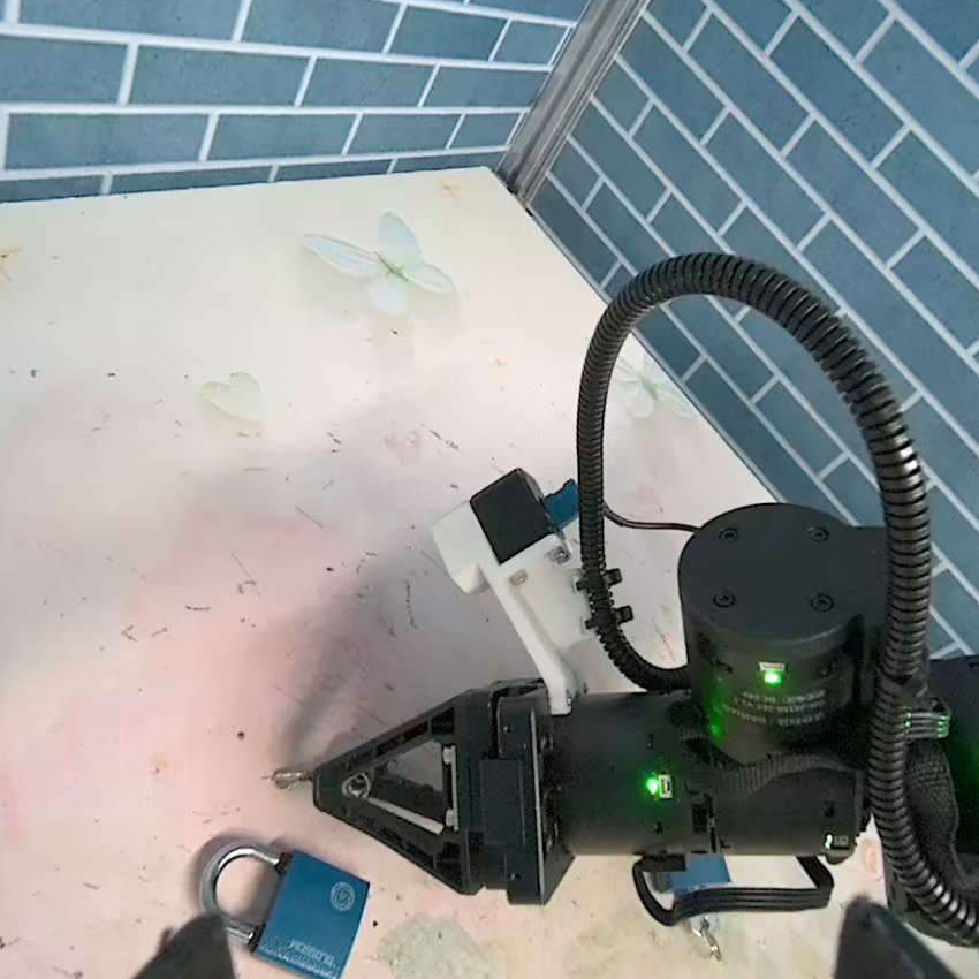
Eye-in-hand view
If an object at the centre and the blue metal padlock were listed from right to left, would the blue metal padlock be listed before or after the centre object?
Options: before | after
after
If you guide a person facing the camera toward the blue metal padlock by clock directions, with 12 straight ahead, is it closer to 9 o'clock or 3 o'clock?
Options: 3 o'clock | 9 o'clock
3 o'clock
